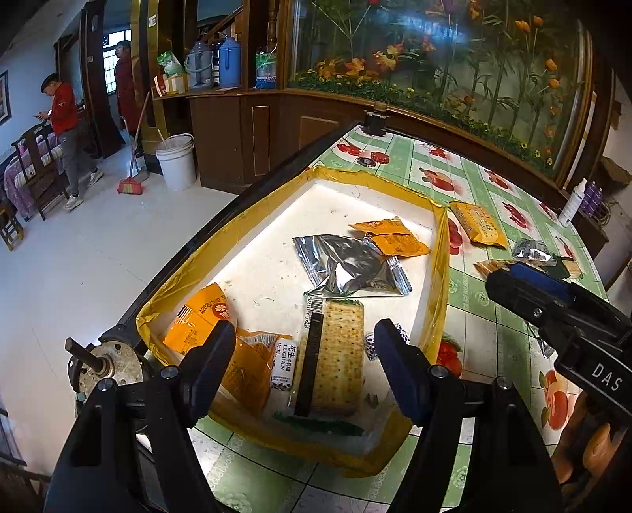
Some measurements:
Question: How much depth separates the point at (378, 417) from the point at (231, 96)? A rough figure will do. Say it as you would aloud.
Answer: Ninety-eight centimetres

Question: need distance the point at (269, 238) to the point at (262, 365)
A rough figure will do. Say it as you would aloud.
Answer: Fourteen centimetres

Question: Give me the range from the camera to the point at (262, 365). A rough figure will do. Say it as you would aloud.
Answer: Fifteen centimetres

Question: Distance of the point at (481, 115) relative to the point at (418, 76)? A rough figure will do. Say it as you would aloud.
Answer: Forty centimetres

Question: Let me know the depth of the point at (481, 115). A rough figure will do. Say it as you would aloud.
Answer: Eighty-eight centimetres

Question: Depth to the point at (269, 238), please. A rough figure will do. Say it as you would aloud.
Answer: Twenty-five centimetres

